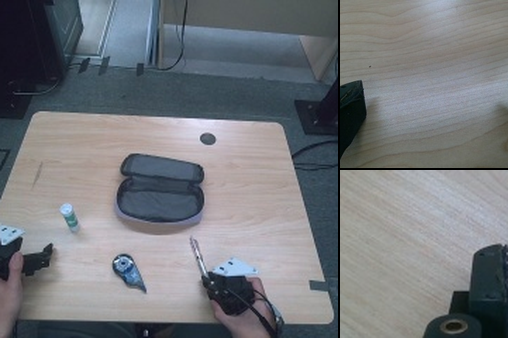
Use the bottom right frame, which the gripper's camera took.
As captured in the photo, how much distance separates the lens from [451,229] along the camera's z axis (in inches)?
4.89

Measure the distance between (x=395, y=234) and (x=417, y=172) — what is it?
2.7 cm

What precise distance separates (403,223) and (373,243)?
0.013 m

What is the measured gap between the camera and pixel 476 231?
0.121m

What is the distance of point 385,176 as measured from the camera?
140 millimetres

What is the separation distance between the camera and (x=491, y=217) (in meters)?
0.122

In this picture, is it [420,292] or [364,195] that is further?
[364,195]

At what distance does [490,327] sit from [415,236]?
61mm

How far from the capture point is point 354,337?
11.9 cm

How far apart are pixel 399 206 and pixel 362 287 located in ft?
0.109

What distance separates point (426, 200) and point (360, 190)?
2.7 cm

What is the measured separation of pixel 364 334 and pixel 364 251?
0.098 feet

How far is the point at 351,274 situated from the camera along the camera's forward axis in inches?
5.03

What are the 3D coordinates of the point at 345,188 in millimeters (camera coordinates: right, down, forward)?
(-30, -26, 143)

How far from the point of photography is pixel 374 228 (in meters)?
0.133

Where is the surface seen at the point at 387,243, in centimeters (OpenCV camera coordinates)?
(-1.2, -0.4, 12.9)

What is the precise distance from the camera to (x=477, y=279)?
3.16 inches

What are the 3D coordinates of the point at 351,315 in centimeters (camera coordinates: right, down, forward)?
(-2.4, 2.1, 12.2)

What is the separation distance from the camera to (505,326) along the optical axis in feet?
0.241
